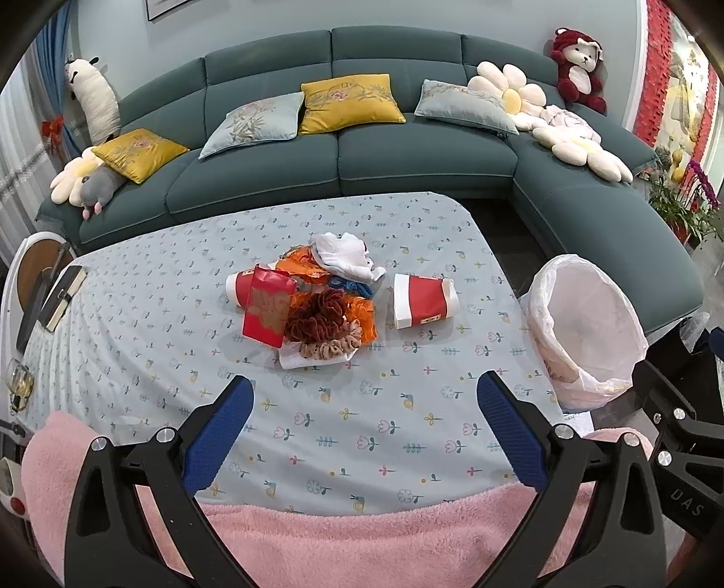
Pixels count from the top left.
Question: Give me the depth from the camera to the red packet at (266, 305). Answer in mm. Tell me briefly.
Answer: Around 318 mm.

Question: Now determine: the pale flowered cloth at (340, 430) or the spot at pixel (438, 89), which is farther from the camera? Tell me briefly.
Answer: The spot at pixel (438, 89) is more distant.

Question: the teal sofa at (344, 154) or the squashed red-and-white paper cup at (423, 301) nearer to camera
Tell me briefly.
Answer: Going with the squashed red-and-white paper cup.

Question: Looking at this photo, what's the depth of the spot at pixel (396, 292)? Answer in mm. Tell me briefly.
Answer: The camera is 375 mm from the spot at pixel (396, 292).

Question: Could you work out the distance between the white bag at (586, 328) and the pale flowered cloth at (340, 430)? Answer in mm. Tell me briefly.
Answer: Somewhere around 533 mm.

